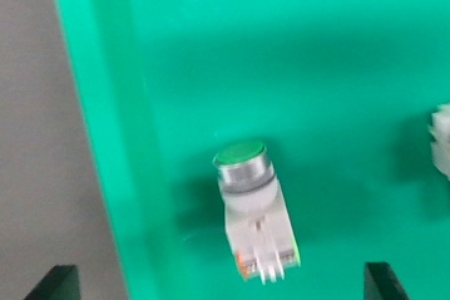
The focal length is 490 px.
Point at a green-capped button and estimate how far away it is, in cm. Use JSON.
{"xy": [252, 207], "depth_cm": 22.7}
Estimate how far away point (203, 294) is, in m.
0.275
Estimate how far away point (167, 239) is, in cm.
25.4
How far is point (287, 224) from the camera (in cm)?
23.1
